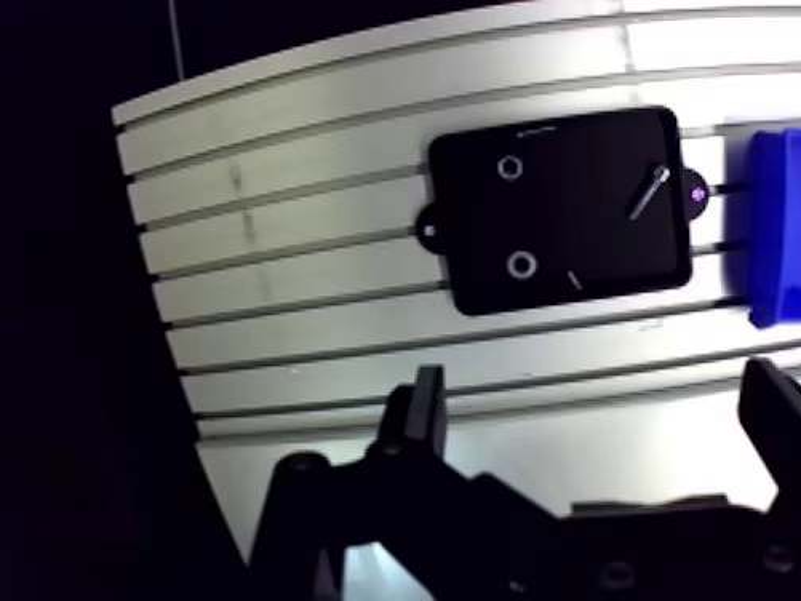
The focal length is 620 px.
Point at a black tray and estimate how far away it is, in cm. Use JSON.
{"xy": [589, 224], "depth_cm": 49.0}
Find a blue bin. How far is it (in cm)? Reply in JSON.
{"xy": [769, 240], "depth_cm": 44.7}
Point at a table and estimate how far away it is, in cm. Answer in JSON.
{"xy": [293, 208], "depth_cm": 50.7}
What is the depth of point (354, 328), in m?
0.537
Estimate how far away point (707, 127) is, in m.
0.473
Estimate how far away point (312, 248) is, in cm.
52.2
